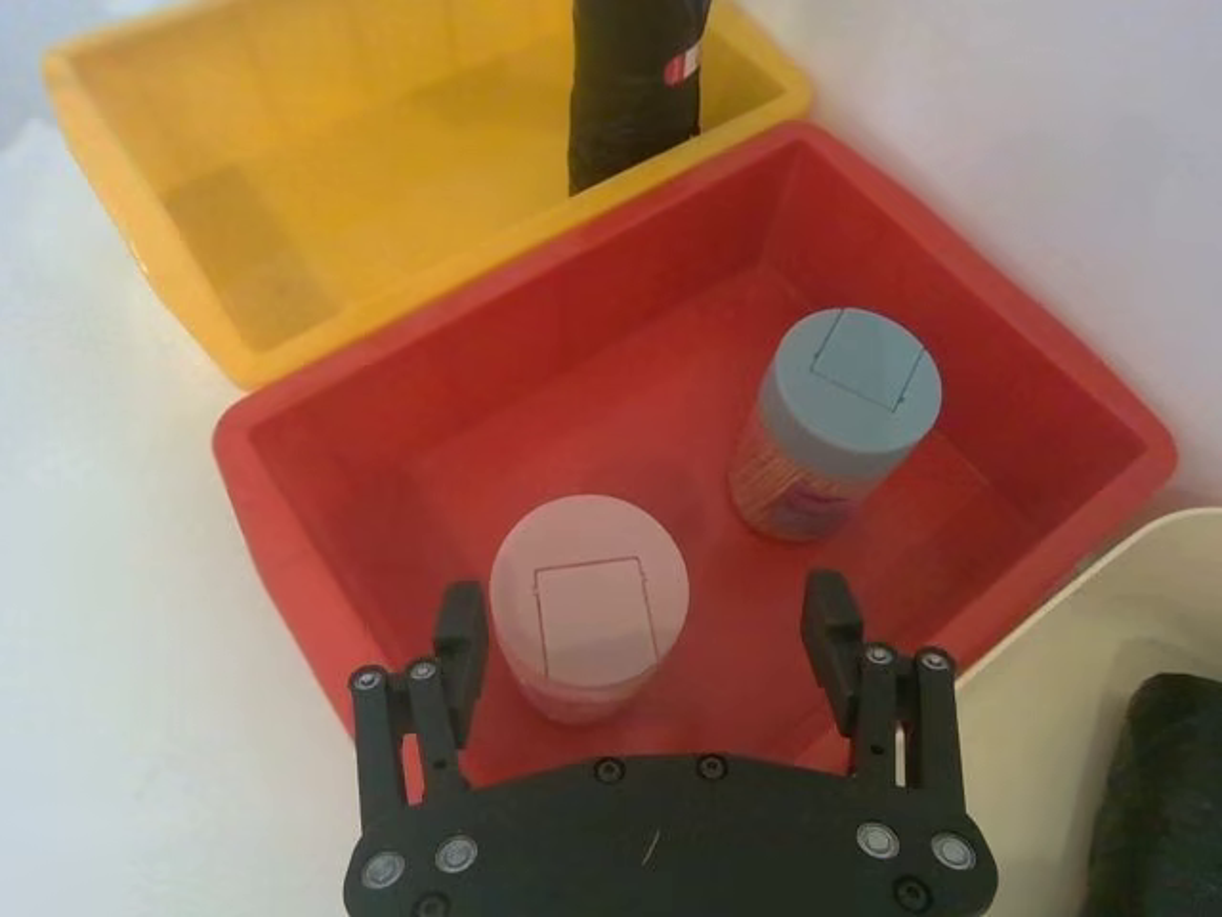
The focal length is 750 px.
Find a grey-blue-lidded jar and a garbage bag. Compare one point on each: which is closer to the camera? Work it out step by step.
Grey-blue-lidded jar: at (850, 409), depth ≈ 20.9 cm
Garbage bag: at (640, 79), depth ≈ 25.3 cm
Depths: 20.9 < 25.3
Answer: grey-blue-lidded jar
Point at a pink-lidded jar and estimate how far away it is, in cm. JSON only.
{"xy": [589, 608], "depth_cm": 18.0}
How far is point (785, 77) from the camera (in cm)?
28.9
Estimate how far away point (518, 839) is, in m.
0.106
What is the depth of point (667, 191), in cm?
26.1
